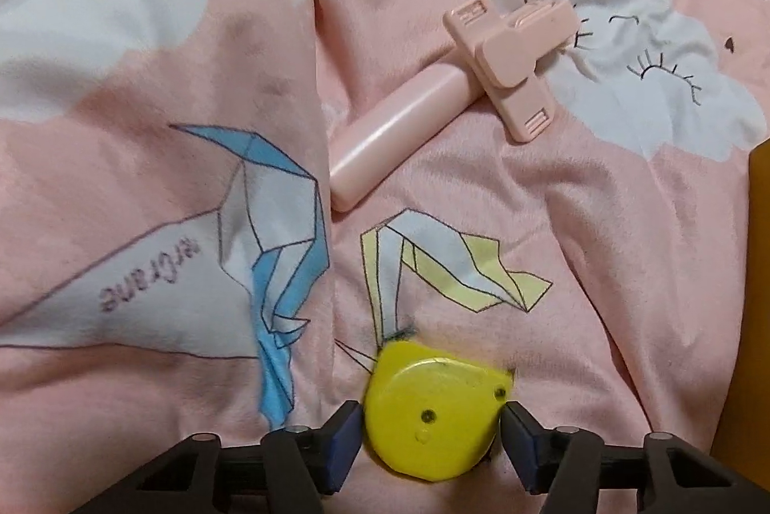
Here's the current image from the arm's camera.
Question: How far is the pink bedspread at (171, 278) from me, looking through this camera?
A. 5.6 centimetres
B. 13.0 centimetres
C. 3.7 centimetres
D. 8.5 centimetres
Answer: D

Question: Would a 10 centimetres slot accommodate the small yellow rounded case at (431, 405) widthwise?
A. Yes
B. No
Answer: A

